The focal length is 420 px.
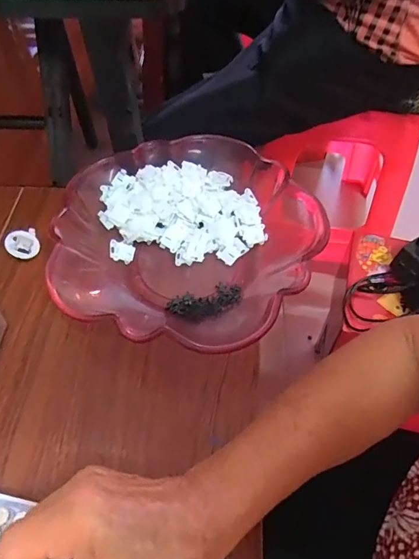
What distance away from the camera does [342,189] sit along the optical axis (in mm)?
1344

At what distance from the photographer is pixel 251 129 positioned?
2.323 feet

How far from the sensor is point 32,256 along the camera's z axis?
1.420ft

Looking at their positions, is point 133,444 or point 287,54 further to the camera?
point 287,54

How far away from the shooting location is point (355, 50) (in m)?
0.59

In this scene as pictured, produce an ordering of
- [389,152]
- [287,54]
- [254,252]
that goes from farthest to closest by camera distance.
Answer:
[389,152], [287,54], [254,252]

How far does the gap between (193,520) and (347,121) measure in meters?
0.68

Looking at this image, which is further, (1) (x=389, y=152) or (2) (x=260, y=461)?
(1) (x=389, y=152)

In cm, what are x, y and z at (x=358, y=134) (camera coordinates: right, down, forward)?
(26.9, -26.1, 75.1)

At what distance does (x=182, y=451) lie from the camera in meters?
0.33

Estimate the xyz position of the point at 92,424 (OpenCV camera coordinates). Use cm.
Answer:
(-9.9, 12.2, 35.0)

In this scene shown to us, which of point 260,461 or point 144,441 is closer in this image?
point 260,461

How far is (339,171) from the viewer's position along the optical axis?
4.465ft

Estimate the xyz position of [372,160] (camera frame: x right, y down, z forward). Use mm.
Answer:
(442, -322, 1136)

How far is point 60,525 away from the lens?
18.8 cm

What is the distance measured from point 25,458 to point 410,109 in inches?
29.40

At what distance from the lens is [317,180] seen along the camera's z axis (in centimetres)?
140.3

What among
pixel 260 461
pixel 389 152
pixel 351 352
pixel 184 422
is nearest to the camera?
pixel 260 461

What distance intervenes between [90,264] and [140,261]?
5.4 centimetres

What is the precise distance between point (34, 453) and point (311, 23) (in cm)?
65.5

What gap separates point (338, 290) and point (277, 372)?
240 millimetres

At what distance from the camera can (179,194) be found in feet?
1.46

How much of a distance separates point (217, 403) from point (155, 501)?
0.15 meters
